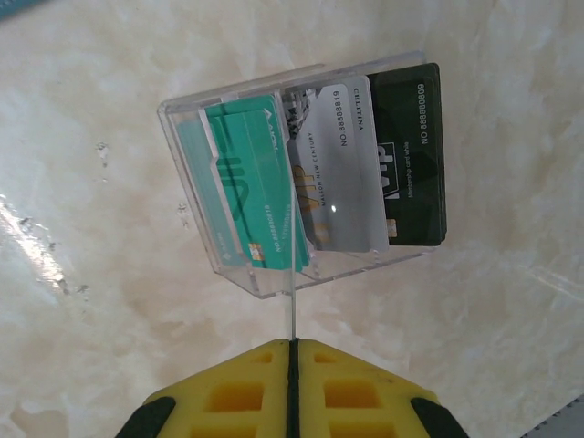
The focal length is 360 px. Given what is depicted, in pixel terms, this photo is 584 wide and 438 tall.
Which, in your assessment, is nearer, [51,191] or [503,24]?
[51,191]

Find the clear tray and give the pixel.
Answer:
[275,286]

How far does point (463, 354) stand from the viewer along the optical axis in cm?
33.9

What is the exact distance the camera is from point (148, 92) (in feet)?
0.59

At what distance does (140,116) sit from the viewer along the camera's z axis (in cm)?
18.4

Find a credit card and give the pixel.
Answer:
(292, 319)

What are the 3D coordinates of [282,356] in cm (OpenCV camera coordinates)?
(-0.2, 3.0, 8.0)

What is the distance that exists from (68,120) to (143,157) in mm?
38

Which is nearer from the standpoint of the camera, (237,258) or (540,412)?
(237,258)

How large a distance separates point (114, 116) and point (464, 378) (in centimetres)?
37.5

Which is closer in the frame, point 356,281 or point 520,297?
point 356,281

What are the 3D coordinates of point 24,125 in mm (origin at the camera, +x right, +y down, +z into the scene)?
(-127, -46, 169)

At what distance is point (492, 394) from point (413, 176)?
0.33 metres

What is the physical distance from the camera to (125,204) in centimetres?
19.6

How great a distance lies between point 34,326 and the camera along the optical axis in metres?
0.20

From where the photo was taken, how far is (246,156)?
172 millimetres

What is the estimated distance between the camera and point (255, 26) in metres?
0.19

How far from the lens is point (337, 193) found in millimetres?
181

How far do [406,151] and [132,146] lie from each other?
0.458 ft
